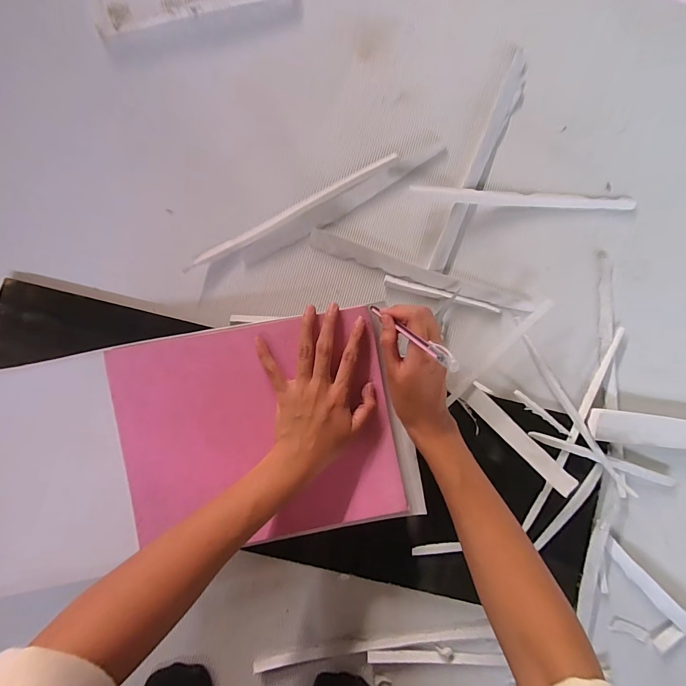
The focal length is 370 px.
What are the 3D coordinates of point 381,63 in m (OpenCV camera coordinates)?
(0.045, -0.328, 0.430)

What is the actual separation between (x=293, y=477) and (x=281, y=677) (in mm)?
269

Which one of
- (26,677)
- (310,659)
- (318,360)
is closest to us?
(26,677)

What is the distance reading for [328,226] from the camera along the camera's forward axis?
0.419 metres

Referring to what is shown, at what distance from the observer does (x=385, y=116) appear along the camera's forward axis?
0.432 m

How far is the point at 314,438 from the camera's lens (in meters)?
0.351

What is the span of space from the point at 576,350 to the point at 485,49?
1.194 ft

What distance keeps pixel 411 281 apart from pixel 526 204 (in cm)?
16.2

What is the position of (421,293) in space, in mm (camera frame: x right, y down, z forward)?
(90, -58, 421)

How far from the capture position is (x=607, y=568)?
1.356ft

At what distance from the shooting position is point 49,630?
23.0cm

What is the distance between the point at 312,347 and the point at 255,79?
0.330 meters

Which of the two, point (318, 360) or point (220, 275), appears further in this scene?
point (220, 275)

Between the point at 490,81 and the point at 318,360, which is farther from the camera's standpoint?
the point at 490,81

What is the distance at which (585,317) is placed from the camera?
1.389 feet

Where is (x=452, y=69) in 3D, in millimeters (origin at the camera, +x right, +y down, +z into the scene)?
(128, -320, 427)

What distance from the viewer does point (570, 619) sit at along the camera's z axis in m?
0.274

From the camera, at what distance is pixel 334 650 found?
40.7 centimetres

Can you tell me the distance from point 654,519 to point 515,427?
0.216 m

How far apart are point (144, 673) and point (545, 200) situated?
0.709 metres

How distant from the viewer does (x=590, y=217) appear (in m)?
0.419

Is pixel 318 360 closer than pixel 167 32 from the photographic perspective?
Yes

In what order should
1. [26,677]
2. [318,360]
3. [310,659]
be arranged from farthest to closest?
[310,659]
[318,360]
[26,677]
